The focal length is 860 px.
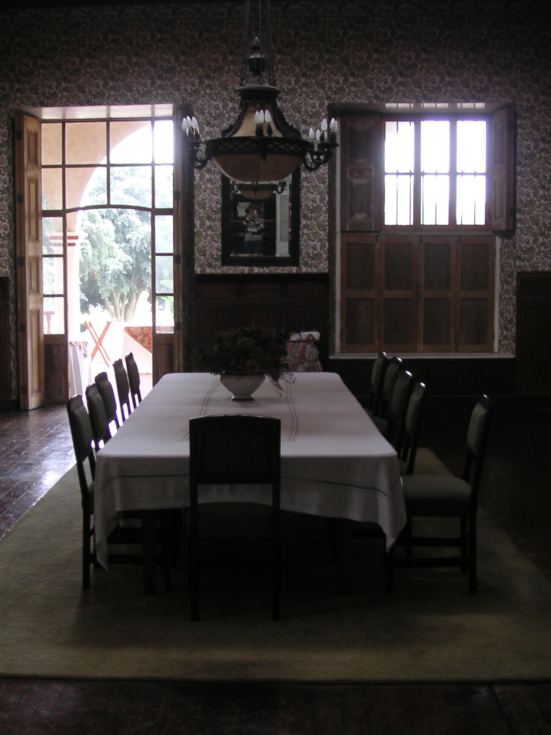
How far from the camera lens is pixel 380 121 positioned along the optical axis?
935cm

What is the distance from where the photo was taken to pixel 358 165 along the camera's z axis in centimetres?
925

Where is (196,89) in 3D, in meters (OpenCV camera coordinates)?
(-0.83, -2.90, 8.98)

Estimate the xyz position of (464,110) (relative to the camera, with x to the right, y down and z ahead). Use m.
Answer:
(2.06, -2.79, 9.39)

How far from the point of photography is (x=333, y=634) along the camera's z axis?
366 centimetres

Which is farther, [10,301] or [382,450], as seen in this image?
[10,301]

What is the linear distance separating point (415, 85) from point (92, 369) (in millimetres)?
6801

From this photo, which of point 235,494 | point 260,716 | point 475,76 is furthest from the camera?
point 475,76

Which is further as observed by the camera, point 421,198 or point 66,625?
point 421,198

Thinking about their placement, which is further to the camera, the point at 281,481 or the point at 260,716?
the point at 281,481

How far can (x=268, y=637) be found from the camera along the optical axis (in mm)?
3635

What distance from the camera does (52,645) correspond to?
357 cm

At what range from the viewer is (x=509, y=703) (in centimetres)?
311

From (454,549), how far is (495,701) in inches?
66.2

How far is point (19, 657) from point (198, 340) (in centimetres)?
591

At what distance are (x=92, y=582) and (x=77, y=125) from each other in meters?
6.58

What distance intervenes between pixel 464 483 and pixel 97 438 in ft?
6.36

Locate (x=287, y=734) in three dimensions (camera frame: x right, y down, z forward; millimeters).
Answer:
(42, 1233, 2903)

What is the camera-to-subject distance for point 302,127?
8.99 m

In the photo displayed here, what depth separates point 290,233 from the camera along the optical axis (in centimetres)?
909

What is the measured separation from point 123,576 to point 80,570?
26 cm

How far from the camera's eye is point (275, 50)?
898 centimetres

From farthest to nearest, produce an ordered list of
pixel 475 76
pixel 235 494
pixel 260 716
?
pixel 475 76 > pixel 235 494 > pixel 260 716
